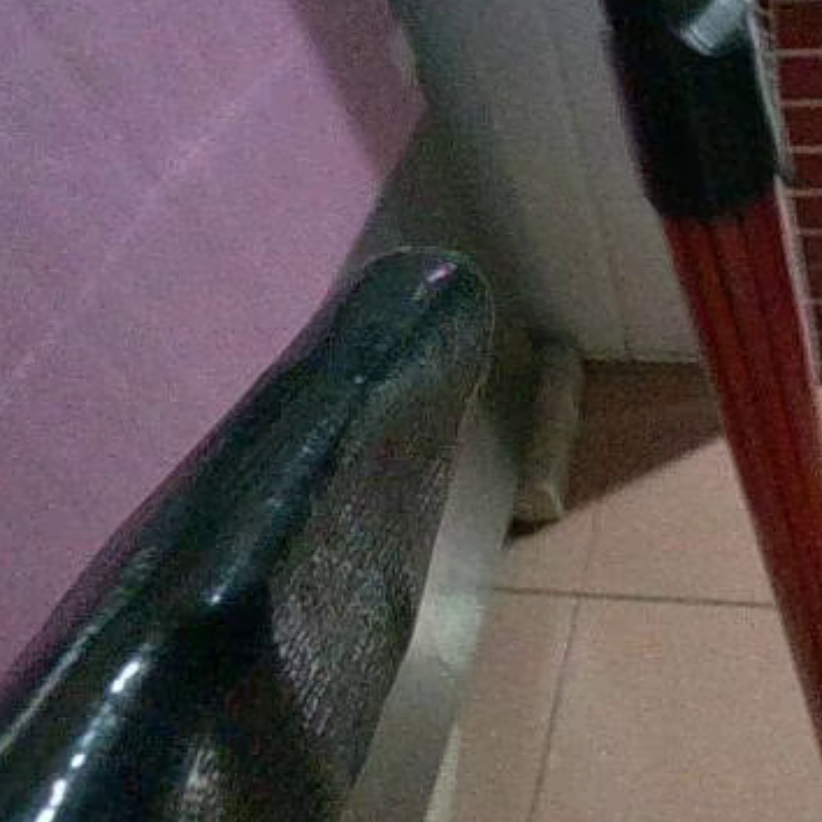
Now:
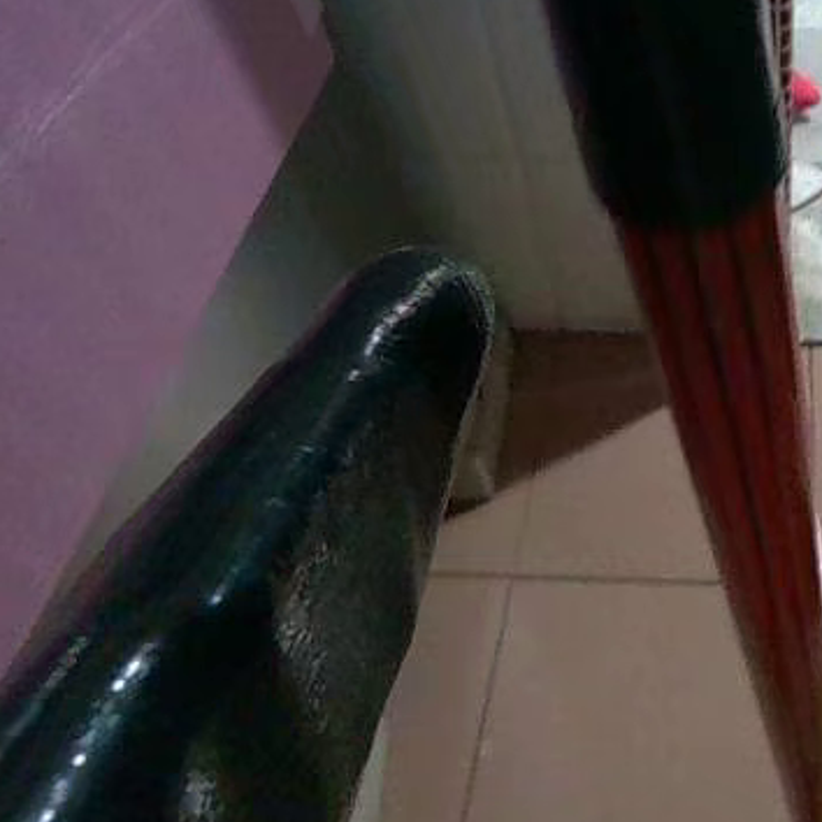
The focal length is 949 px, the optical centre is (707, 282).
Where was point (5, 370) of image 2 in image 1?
[150, 375]
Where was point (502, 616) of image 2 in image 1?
[570, 632]
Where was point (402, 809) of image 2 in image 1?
[474, 812]
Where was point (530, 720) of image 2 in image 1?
[596, 732]
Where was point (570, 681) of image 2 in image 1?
[634, 696]
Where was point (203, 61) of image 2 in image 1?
[314, 109]
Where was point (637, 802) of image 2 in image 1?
[697, 815]
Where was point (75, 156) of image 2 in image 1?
[209, 192]
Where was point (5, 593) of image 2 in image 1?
hidden
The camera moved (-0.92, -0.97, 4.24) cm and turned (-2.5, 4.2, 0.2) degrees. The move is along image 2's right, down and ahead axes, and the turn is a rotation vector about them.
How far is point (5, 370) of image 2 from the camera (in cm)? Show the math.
Same point in image 1: (150, 375)
Lens distortion: small
With the camera's turn undone = (150, 375) rotated by (2.5, -4.2, -0.2) degrees = (55, 339)
Shift in x = 55 - 5 = 50 px
Pixels from centre = 55 - 707 = -652 px
Depth = (focal length · move right - pixels from centre · move ahead) / shift = (949 · (-0.92) - (-652) · 4.24) / 50 = (-873.08 - (-2764.48)) / 50 = 1891.4 / 50 = 37.8 cm
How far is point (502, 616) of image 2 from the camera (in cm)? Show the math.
Same point in image 1: (570, 632)
Lens distortion: small
With the camera's turn undone = (570, 632) rotated by (2.5, -4.2, -0.2) degrees = (502, 591)
Shift in y = 591 - 616 = -25 px
Pixels from centre = 591 - 282 = 309 px
Depth = (focal length · move down - pixels from centre · move ahead) / shift = (949 · (-0.97) - 309 · 4.24) / (-25) = (-920.53 - 1310.16) / (-25) = -2230.69 / (-25) = 89.2 cm
